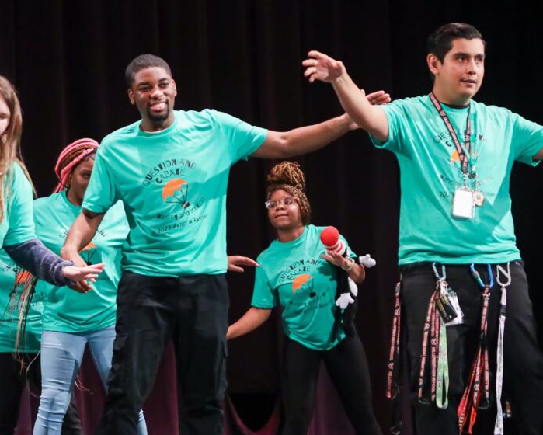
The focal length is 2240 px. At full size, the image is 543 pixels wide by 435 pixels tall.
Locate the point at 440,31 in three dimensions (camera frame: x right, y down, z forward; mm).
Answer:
(521, -572, 6922)

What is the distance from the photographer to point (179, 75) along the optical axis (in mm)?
12112

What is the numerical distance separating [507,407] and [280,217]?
333 cm

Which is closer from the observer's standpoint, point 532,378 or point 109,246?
point 532,378

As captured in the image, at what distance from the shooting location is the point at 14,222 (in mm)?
6919

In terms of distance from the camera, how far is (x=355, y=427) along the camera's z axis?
9452mm

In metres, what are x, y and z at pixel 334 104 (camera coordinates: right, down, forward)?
(0.35, -0.63, 12.60)

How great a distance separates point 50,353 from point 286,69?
4.12m

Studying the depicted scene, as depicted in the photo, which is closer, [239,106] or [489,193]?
[489,193]

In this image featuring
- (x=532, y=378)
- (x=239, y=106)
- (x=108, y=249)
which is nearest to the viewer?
(x=532, y=378)

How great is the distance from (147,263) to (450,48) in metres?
1.12

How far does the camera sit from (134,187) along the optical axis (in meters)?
6.80

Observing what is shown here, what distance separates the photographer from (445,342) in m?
6.35

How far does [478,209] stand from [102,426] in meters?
1.28

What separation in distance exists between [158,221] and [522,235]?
593cm

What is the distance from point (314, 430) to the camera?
38.8 feet

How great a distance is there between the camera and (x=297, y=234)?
9903 millimetres

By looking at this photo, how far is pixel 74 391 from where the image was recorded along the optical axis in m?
11.2

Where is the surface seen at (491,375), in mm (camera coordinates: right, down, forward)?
(637, 458, 6517)

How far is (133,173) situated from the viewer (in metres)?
6.81

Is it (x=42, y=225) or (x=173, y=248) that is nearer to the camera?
(x=173, y=248)

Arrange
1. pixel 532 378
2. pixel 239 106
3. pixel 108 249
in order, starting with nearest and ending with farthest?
pixel 532 378 < pixel 108 249 < pixel 239 106

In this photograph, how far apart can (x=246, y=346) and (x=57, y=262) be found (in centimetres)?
537
